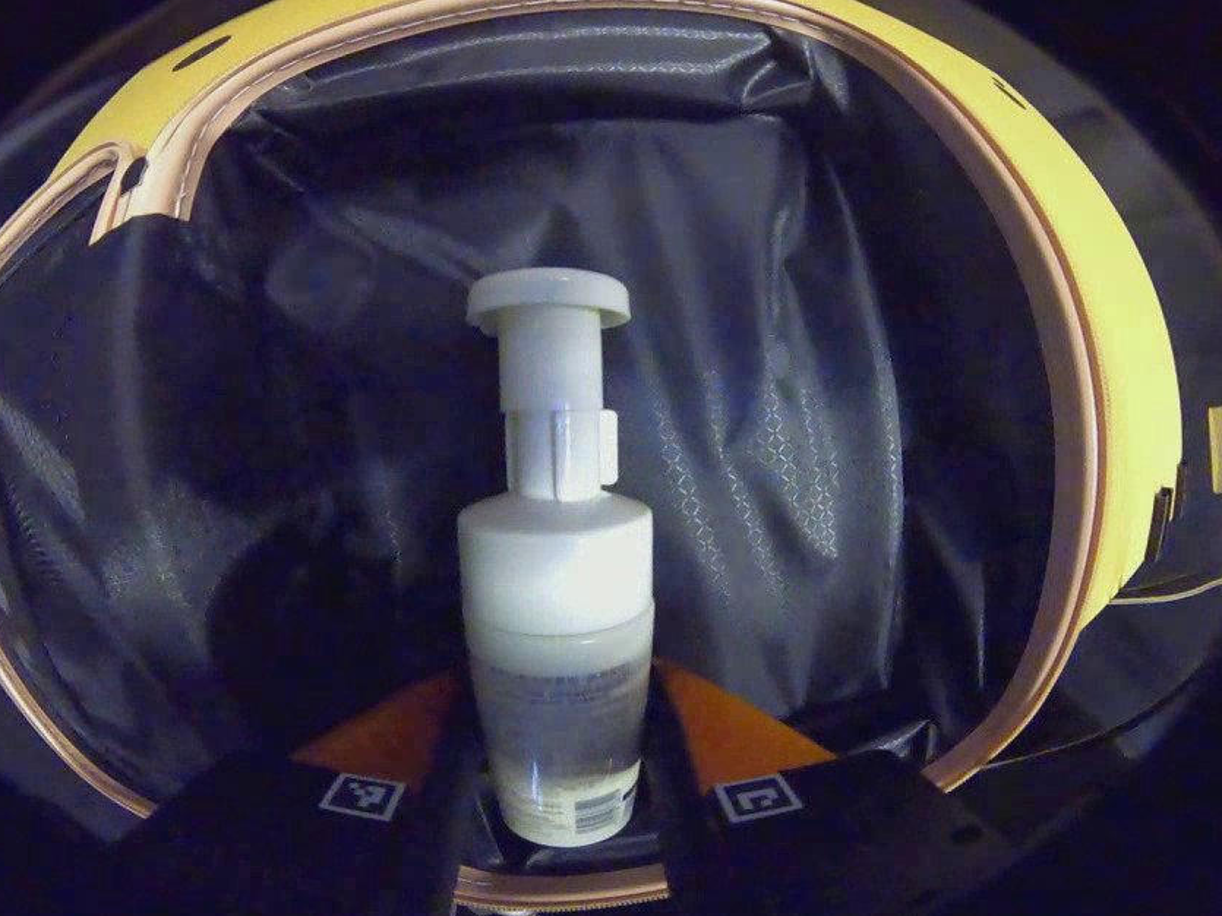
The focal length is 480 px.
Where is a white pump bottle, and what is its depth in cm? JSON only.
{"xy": [555, 545], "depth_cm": 8.6}
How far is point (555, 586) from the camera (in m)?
0.086
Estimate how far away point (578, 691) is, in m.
0.088
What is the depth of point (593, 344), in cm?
9.4
